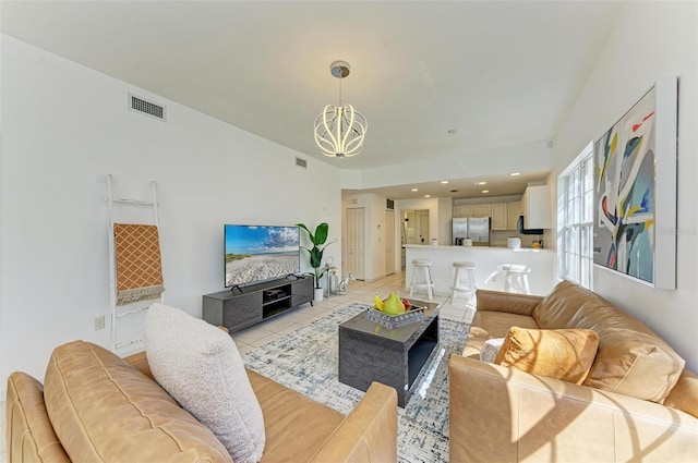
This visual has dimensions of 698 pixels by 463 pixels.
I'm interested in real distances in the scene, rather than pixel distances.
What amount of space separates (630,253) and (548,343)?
0.85 meters

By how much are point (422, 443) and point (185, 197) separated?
10.8 feet

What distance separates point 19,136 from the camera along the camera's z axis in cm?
207

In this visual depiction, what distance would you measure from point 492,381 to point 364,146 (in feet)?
12.8

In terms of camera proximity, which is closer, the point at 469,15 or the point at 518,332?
the point at 518,332

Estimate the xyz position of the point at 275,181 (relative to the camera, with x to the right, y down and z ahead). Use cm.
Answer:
(-119, -81, 427)

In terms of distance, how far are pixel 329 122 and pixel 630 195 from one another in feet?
9.17

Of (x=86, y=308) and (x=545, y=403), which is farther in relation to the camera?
(x=86, y=308)

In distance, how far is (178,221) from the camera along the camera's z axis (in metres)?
3.07

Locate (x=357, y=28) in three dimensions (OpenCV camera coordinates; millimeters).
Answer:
(59, -1453, 1897)

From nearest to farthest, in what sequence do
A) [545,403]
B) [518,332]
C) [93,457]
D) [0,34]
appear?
[93,457]
[545,403]
[518,332]
[0,34]

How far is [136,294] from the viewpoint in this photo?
2.53 metres

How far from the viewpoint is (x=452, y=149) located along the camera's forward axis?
15.1 ft

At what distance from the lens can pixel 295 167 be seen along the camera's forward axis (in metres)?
4.64

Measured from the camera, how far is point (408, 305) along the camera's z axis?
2.48 meters

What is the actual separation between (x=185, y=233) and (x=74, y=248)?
95cm

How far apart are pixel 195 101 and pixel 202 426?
10.9 feet

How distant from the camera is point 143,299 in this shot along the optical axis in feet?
8.52

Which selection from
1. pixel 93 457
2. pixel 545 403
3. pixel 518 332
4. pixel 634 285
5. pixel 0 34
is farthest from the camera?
pixel 0 34

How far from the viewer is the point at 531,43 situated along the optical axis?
6.69 feet

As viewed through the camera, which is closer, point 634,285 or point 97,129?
point 634,285

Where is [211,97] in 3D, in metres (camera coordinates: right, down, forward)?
(-1.50, -1.46, 2.89)

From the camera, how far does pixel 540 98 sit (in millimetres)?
2891
